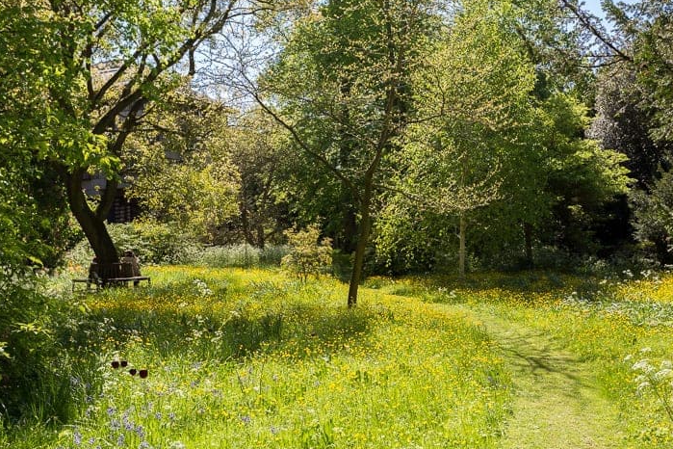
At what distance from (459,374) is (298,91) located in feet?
23.9

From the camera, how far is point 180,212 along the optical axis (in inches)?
1031

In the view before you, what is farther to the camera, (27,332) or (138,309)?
(138,309)

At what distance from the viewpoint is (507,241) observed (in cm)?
2271

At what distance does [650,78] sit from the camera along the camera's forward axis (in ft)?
23.5

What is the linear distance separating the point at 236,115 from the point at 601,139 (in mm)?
20928

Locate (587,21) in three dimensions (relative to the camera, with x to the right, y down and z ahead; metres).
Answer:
(3.98, -3.21, 8.67)

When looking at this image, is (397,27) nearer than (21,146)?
No

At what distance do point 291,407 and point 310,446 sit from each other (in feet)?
3.40

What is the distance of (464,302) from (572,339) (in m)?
6.07

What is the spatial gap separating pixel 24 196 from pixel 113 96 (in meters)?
12.2

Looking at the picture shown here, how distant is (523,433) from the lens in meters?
6.39

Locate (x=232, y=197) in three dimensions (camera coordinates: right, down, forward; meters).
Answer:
(-5.14, -1.36, 27.50)

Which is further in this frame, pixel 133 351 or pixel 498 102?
pixel 498 102

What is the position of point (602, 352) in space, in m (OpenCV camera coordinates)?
(4.77, 2.29, 9.79)

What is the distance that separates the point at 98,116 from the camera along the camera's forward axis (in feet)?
56.2

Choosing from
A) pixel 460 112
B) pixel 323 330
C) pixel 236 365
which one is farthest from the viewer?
pixel 460 112

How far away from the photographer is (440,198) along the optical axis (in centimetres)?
1374

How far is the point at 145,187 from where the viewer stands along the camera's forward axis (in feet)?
61.0

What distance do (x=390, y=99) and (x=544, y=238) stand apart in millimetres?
16215

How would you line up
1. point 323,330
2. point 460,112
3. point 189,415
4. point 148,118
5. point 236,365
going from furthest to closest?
point 148,118
point 460,112
point 323,330
point 236,365
point 189,415

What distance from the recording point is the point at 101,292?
47.1 ft

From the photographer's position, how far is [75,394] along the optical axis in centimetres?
629
